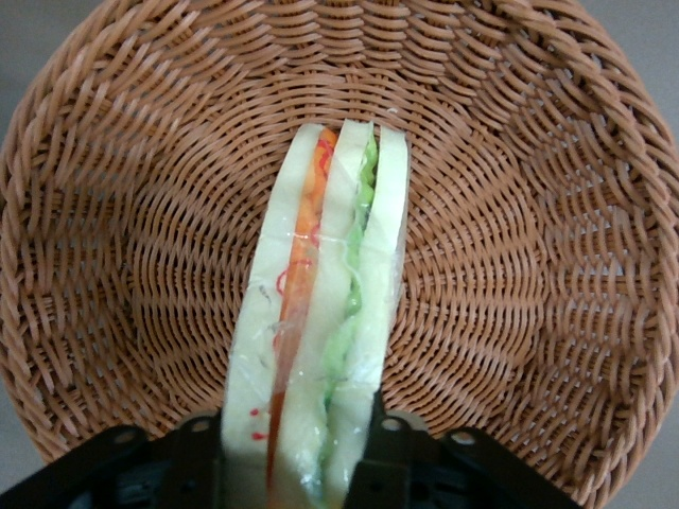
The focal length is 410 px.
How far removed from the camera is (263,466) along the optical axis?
11.4 cm

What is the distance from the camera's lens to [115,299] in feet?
0.70

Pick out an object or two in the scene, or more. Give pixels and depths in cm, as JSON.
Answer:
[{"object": "sandwich", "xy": [329, 308], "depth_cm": 13.1}, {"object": "round reddish-brown wicker basket", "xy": [127, 265], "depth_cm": 21.4}]

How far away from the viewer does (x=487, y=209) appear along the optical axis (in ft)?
0.66

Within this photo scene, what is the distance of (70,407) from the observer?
19.2 centimetres

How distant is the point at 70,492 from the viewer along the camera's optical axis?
91 millimetres

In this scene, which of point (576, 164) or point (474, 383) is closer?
point (576, 164)

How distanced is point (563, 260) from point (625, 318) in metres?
0.04

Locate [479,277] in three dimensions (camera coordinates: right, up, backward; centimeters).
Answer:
(6.9, -0.9, -20.6)

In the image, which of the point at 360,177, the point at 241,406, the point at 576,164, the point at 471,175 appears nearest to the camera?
the point at 241,406

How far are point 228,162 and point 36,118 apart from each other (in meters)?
0.08

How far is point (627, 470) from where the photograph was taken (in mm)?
174

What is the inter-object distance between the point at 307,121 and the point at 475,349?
14.3cm

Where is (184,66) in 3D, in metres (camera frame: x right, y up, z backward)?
(-0.069, 0.084, -0.177)

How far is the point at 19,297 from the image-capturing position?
178mm

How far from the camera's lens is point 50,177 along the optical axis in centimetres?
17.3

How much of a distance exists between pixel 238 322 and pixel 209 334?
0.337 feet

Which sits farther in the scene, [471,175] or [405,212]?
[471,175]
